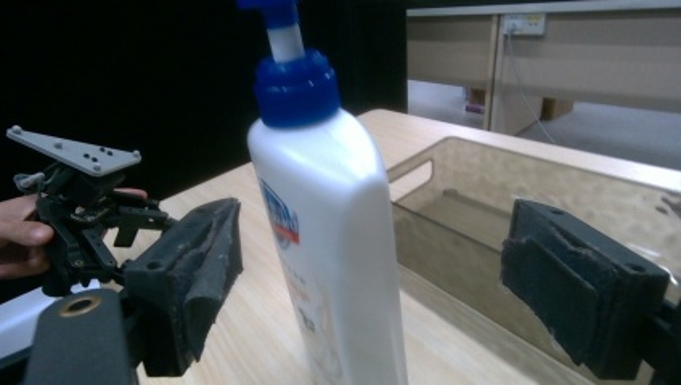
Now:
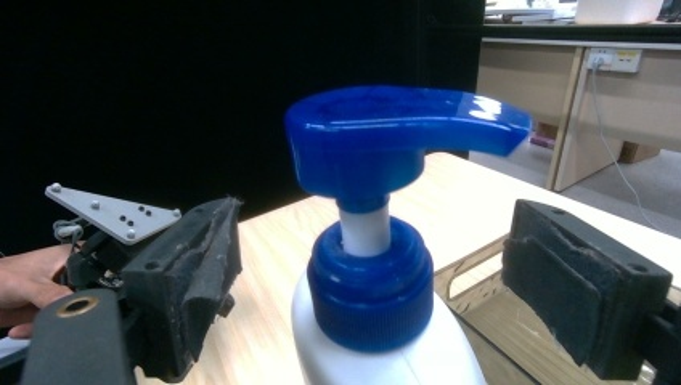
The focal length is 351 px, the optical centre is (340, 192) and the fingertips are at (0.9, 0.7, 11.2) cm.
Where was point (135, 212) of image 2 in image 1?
[97, 152]
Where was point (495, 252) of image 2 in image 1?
[424, 161]
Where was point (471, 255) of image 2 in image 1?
[399, 165]
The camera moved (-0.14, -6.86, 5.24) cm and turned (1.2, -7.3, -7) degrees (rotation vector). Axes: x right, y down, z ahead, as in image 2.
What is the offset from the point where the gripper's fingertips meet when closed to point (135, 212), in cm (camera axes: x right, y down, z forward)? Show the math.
In image 1: (97, 152)
Lens distortion: small
Corrected for the turn = (97, 152) rotated by (-1.2, 7.3, 7) degrees = (164, 138)
Disparity in y = 138 - 212 = -74 px
Pixels from centre = 138 - 192 = -54 px
Depth = (focal length · move down - pixels from centre · move ahead) / disparity = (351 · (-6.86) - (-54) · 5.24) / (-74) = (-2407.86 - (-282.96)) / (-74) = -2124.9 / (-74) = 28.7 cm
Right of the camera = (x - centre x) · depth / focal length = (135 - 340) · 28.7 / 351 = -16.8 cm
Down from the camera = (y - centre y) · depth / focal length = (212 - 192) · 28.7 / 351 = 1.6 cm
From the fingertips = (right, down, depth) - fingertips = (-16.8, 1.6, 28.7) - (0.9, 0.7, 11.2) = (-17.7, 0.9, 17.5) cm
Is that point where the fingertips would close? no
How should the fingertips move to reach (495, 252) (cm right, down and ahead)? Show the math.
In image 1: (424, 161)
Lens distortion: small
Corrected for the turn = (424, 161) rotated by (-1.2, 7.3, 7) degrees = (476, 181)
Disparity in y = 181 - 252 = -71 px
Pixels from centre = 181 - 192 = -11 px
Depth = (focal length · move down - pixels from centre · move ahead) / disparity = (351 · (-6.86) - (-11) · 5.24) / (-71) = (-2407.86 - (-57.64)) / (-71) = -2350.22 / (-71) = 33.1 cm
Right of the camera ≈ 14.8 cm
Down from the camera ≈ 5.7 cm
From the fingertips = (right, down, depth) - fingertips = (14.8, 5.7, 33.1) - (0.9, 0.7, 11.2) = (13.9, 5.0, 21.9) cm
Is that point where the fingertips would close? no
